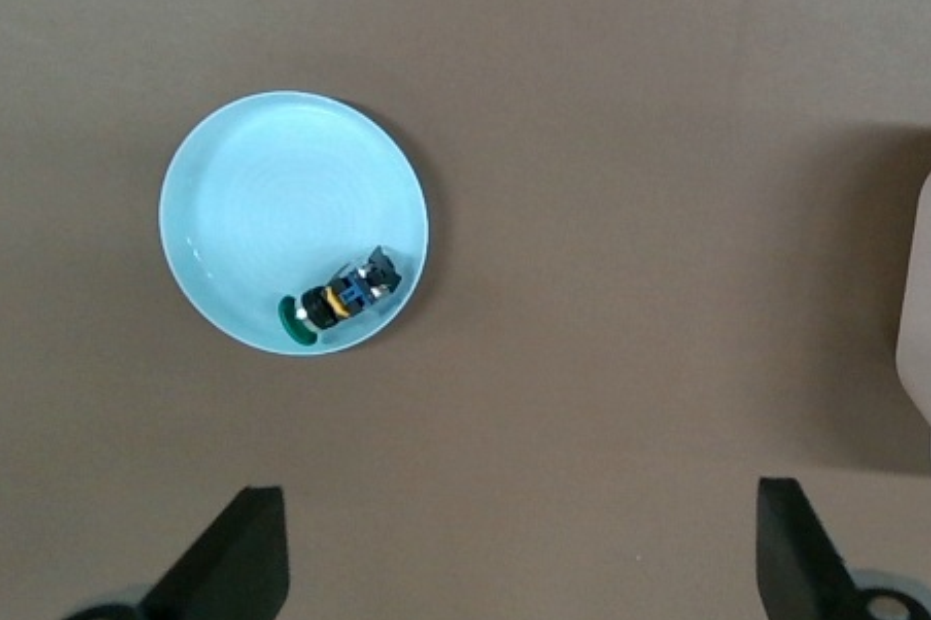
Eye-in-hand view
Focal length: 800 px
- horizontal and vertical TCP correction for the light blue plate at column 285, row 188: left: 7.6 inches and up: 1.3 inches
